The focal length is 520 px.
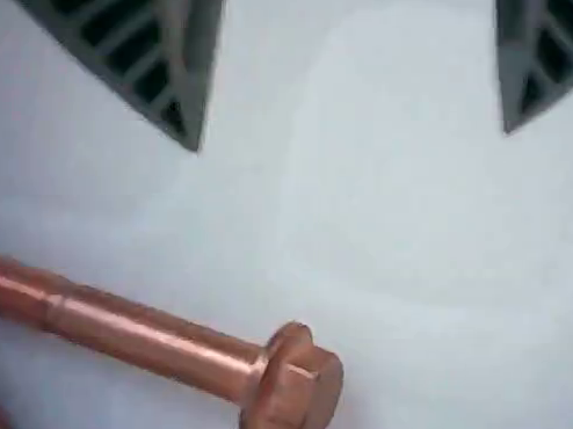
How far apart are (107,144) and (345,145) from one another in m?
0.086

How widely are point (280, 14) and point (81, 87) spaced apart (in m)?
0.076

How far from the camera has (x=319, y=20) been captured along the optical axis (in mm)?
188

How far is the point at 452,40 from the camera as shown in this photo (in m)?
0.184

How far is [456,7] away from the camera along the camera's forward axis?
0.182 metres

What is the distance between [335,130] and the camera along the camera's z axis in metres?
0.190

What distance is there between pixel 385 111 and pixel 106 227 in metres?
0.110

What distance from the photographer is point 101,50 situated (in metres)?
0.081

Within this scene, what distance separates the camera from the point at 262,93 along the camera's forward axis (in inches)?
7.53

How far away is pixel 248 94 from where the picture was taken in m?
0.192

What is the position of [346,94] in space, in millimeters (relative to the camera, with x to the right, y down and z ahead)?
(21, -43, 189)

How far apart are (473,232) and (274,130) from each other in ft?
0.266

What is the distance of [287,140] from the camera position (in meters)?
0.192

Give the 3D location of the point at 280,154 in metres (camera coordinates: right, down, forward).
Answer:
(-0.002, -0.022, 0.192)
